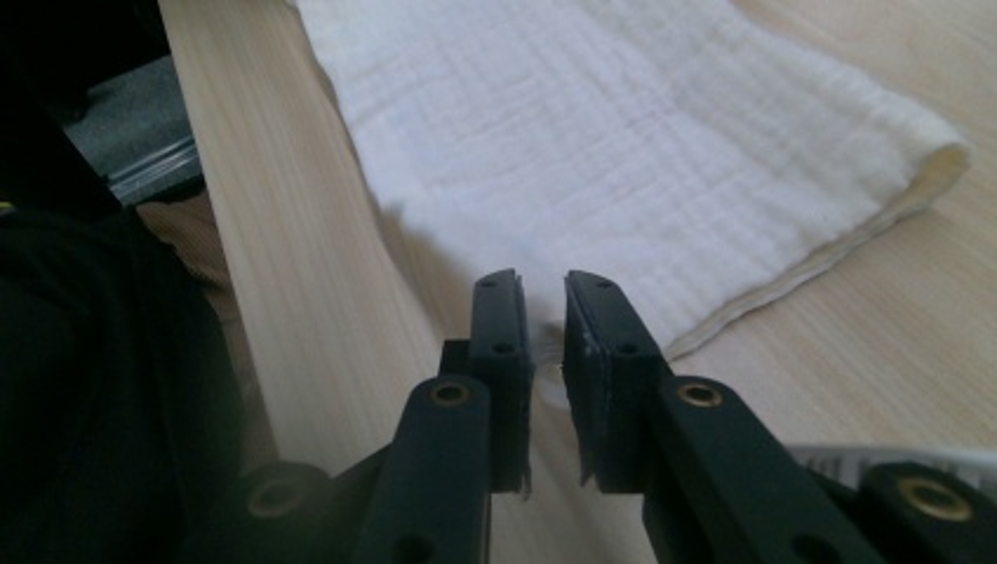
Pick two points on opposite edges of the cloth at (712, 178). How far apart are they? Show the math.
True size: about 17.7 cm
Endpoints: (367, 178), (955, 178)
Apparent size = 955 - 367 = 588 px
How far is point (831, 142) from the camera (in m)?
0.15
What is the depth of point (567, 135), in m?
0.18
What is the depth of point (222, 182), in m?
0.20
